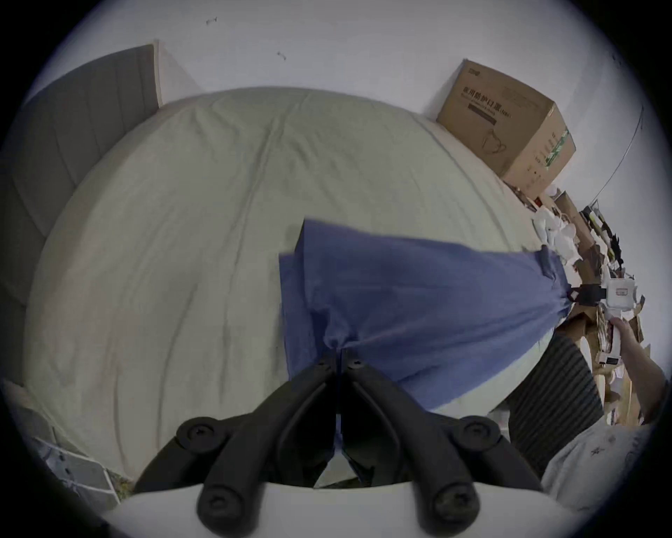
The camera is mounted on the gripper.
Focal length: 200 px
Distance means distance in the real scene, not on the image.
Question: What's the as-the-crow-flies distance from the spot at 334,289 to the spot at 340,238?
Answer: Best guess: 0.054 meters.

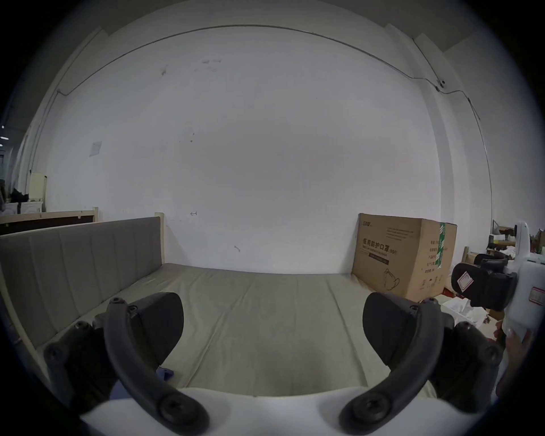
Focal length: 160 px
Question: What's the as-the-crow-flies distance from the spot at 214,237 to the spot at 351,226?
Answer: Best guess: 1.045 meters.

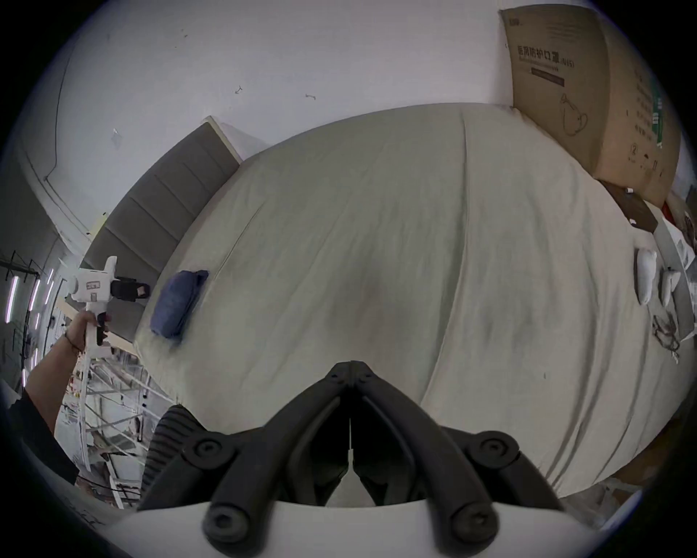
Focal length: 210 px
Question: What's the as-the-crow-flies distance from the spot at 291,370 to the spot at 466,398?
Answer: Best guess: 0.211 meters.

